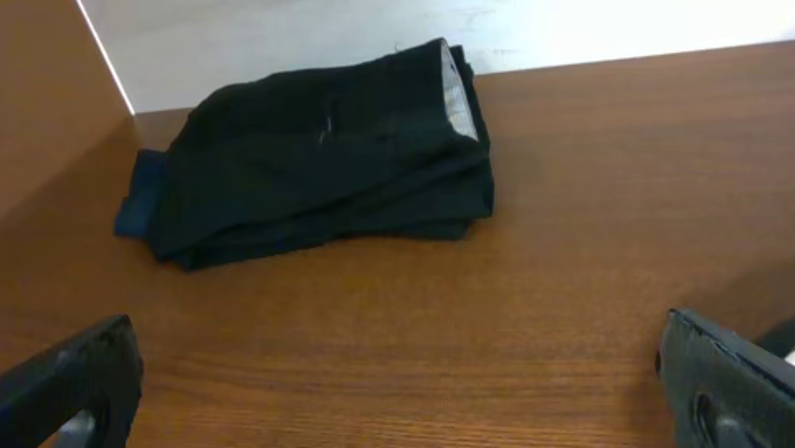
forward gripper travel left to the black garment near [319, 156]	28.9 cm
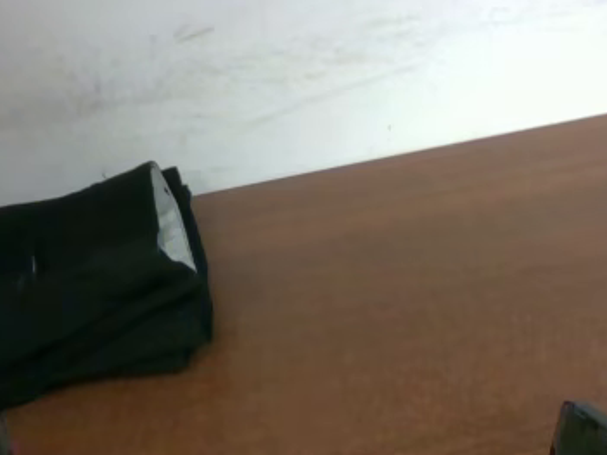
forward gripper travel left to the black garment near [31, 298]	25.0 cm
